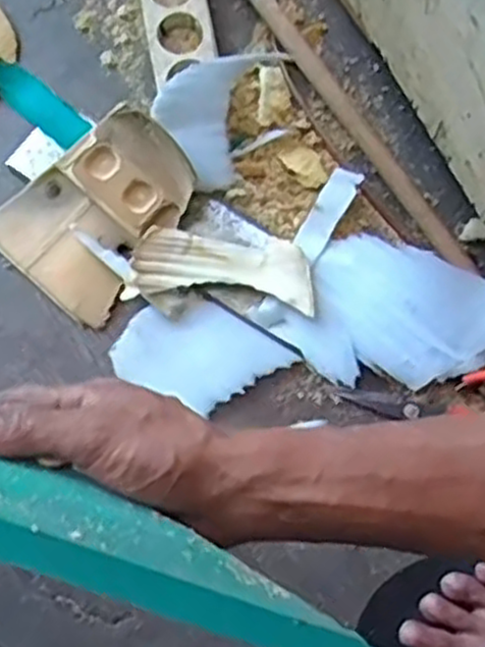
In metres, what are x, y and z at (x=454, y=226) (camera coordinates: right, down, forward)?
(0.178, -0.081, 0.647)

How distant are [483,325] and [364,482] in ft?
0.91

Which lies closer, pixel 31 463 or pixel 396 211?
pixel 31 463

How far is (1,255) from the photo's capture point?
2.084 ft

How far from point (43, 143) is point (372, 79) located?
0.28 m

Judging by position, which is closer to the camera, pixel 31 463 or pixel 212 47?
pixel 31 463

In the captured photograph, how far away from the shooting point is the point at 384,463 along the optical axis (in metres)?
0.36

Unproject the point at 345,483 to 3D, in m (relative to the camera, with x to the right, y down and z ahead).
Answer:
(0.049, 0.075, 0.365)

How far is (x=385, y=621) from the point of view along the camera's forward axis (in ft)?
1.88

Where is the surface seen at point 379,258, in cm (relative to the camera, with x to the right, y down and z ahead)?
(10.7, -5.1, 60.6)

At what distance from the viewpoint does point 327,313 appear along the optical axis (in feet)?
2.00

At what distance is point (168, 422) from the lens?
365mm

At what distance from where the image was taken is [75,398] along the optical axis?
15.57 inches

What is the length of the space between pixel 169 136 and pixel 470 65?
231mm

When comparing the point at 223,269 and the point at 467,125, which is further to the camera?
the point at 223,269

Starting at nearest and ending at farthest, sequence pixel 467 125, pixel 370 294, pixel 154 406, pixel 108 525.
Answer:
1. pixel 108 525
2. pixel 154 406
3. pixel 467 125
4. pixel 370 294

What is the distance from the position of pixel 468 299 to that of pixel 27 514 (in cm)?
39.4

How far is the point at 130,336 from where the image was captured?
622mm

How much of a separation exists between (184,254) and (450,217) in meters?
0.22

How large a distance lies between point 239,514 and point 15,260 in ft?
1.14

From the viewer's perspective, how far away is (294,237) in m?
0.63

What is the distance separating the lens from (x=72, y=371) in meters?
0.62

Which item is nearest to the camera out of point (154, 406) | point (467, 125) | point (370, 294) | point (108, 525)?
point (108, 525)
